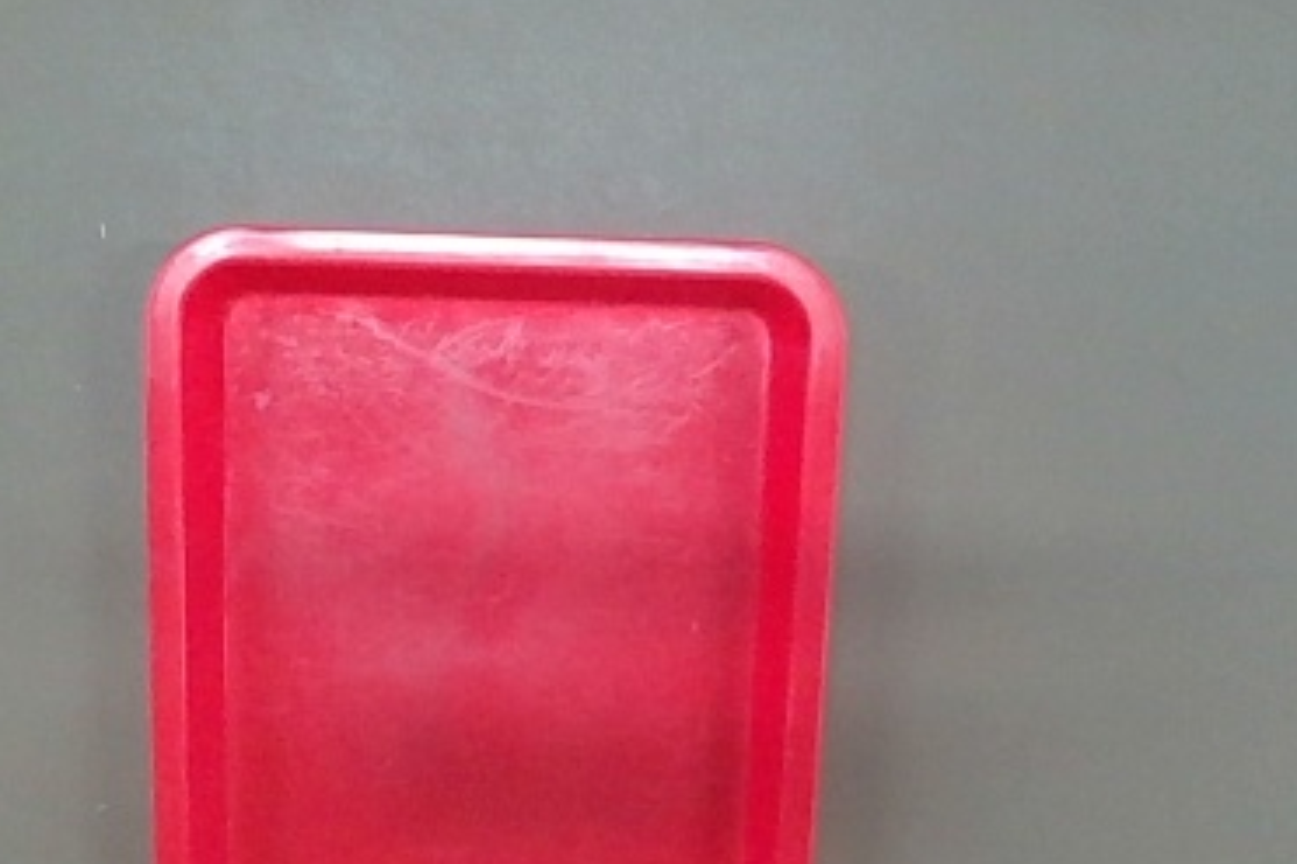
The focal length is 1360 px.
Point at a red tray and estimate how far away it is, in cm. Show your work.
Location: (491, 494)
Edges: (152, 637), (823, 657)
Span in the image = sqrt((823 - 152)^2 + (657 - 637)^2) = 671 px
Actual span ≈ 26.6 cm
Depth = focal length * actual span / span in the image = 1360 * 26.6 / 671 = 53.9 cm
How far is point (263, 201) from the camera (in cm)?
53.2
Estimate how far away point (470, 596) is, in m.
0.557
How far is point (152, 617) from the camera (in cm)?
52.6
